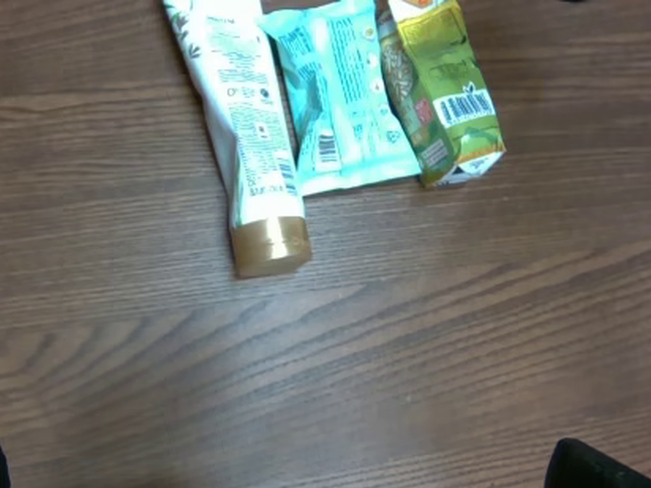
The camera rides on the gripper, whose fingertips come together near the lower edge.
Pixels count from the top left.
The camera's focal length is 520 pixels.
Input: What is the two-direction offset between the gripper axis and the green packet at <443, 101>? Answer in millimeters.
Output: It's 109 mm to the right and 35 mm up in the gripper's frame.
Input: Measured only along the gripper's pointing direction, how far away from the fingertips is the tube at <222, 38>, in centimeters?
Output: 29.5 cm more.
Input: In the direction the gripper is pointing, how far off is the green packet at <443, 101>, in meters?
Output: I'd say 0.264 m.
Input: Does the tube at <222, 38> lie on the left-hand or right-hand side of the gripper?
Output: The tube at <222, 38>? left.
